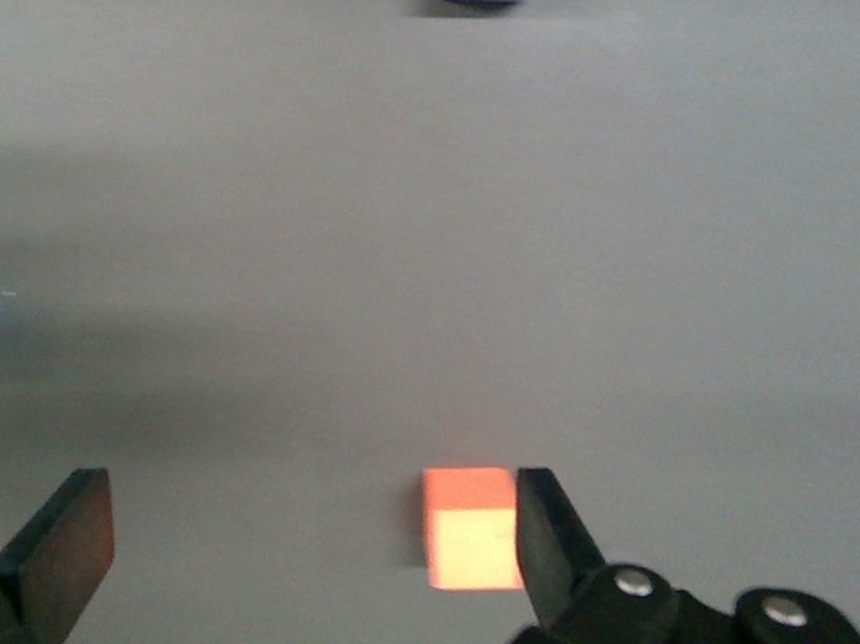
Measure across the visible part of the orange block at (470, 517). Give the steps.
Actual size ≈ 8.4 cm
Opposite edges: (467, 470), (475, 589)
Size in pixels = √((475 - 467)² + (589 - 470)²) = 119 px
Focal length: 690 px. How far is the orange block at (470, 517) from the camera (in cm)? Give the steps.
Distance = focal length · actual size / size in pixels = 690 · 8.4 / 119 = 48.7 cm
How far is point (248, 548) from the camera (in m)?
0.562
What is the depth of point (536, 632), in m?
0.085
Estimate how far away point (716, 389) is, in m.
0.528
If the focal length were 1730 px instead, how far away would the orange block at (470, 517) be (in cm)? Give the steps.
Distance = focal length · actual size / size in pixels = 1730 · 8.4 / 119 = 122.1 cm
